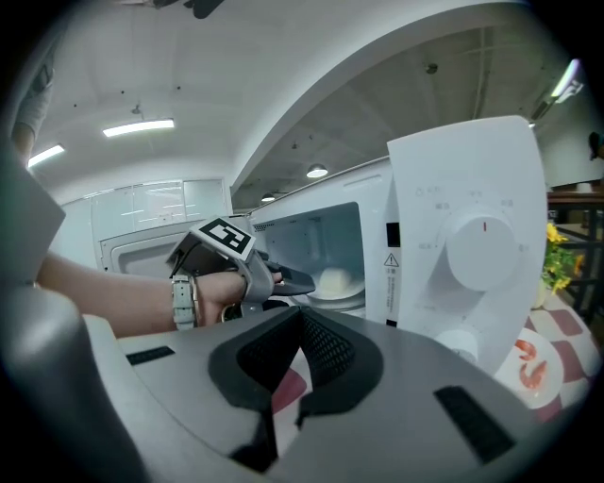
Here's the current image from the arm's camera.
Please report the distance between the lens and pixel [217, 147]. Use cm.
Around 273.9 centimetres.
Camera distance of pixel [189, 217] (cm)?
Its depth is about 257.0 centimetres.
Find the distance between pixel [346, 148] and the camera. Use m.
Pixel [346, 148] sits about 3.992 metres away.
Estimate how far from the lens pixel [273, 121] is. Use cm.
137.5 centimetres, roughly.
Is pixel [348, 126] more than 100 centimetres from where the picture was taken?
yep
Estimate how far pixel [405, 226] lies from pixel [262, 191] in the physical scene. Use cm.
I'd say 596.9 centimetres.
